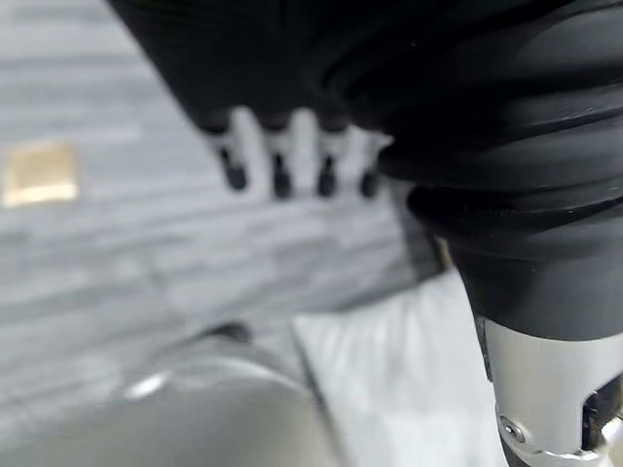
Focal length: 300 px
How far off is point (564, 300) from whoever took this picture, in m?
Depth: 0.075 meters.
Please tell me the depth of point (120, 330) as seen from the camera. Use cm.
55.3 centimeters.
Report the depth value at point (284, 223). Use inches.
That's 25.8 inches.
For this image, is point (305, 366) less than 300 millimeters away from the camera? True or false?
false
